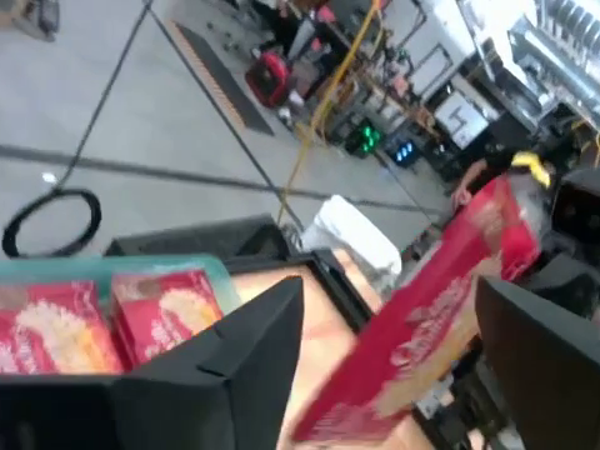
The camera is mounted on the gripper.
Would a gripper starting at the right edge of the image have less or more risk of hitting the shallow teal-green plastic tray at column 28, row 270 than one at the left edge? less
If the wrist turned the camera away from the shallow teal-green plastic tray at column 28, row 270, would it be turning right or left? right
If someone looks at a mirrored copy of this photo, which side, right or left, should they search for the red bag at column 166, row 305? right
